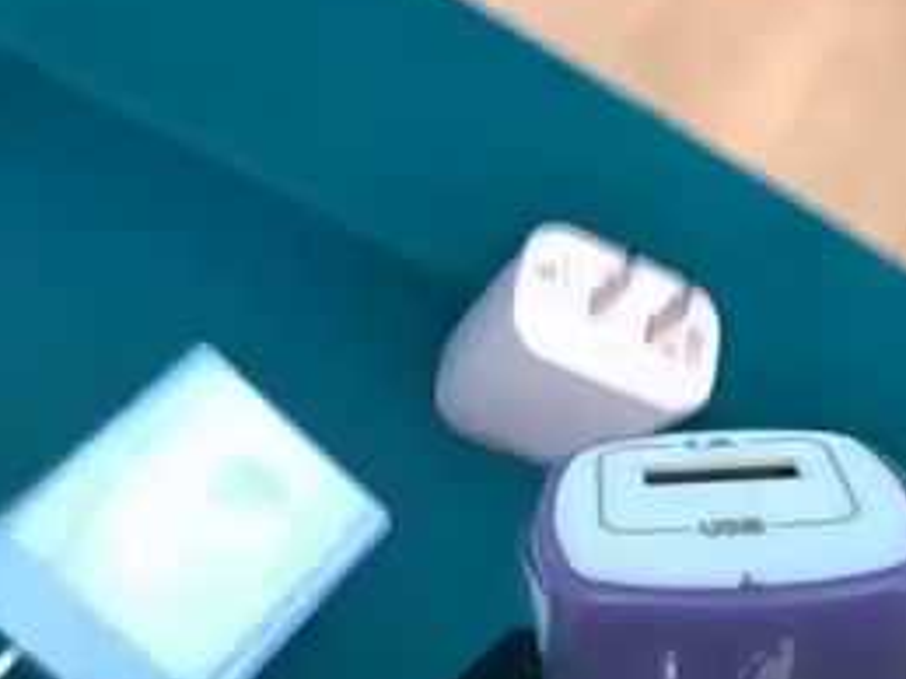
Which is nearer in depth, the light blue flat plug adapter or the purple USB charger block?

purple USB charger block

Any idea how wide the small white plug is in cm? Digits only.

4.5

